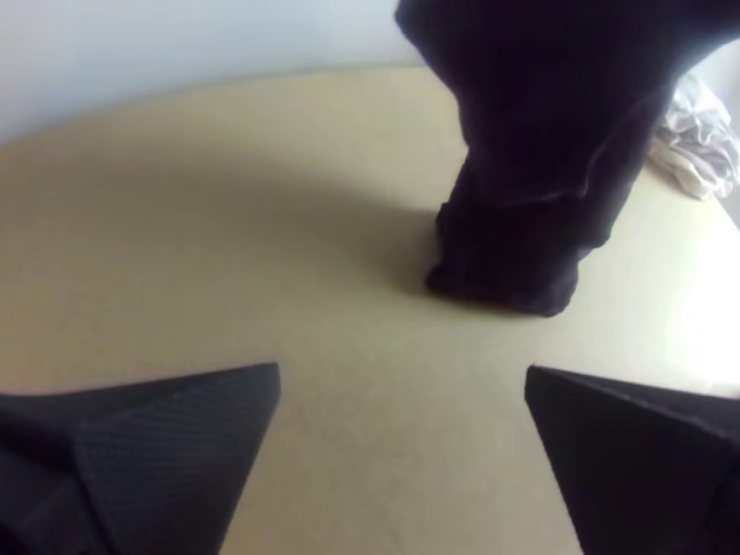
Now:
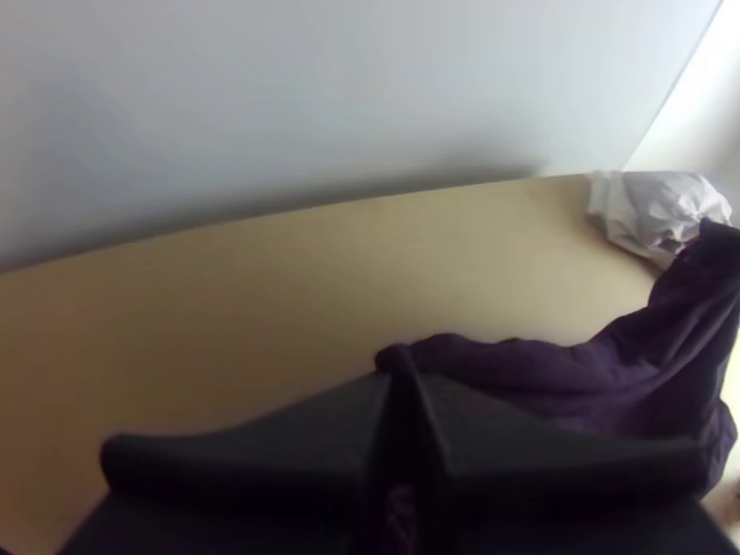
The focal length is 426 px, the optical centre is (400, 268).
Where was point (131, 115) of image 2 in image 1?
out of view
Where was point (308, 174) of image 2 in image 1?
[292, 55]
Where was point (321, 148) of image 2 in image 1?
[304, 28]
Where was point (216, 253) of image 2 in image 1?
[190, 113]
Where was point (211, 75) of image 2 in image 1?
out of view
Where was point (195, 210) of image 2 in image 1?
[178, 90]
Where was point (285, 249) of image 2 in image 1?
[259, 108]
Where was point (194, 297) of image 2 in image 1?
[164, 150]
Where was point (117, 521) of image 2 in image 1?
on the gripper
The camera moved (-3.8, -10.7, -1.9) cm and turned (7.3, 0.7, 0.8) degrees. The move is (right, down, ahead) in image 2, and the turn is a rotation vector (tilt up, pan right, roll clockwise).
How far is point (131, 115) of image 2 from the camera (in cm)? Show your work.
Match in image 1: out of view, so can't triangulate
Depth ≈ 42.9 cm
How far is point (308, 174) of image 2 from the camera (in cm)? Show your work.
Match in image 1: (292, 55)
Lens distortion: too large to triangulate
Depth ≈ 65.2 cm
